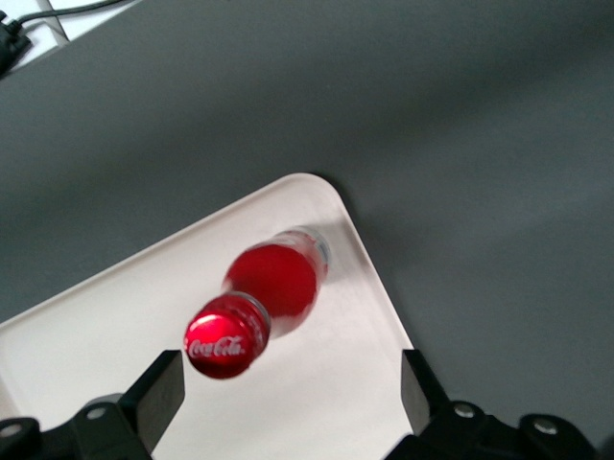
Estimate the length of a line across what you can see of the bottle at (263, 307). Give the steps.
Actual span ≈ 4.2 cm
Opposite edges: (227, 271), (288, 332)
Span in pixels = √((288 - 227)² + (332 - 271)²) = 86 px
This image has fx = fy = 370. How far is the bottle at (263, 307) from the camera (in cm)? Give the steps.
Depth = focal length · actual span / span in pixels = 370 · 4.2 / 86 = 18.1 cm
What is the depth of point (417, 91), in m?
0.284
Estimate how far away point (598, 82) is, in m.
0.273
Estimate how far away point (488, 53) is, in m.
0.278
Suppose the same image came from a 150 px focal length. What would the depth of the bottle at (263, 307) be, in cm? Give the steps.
Depth = focal length · actual span / span in pixels = 150 · 4.2 / 86 = 7.3 cm
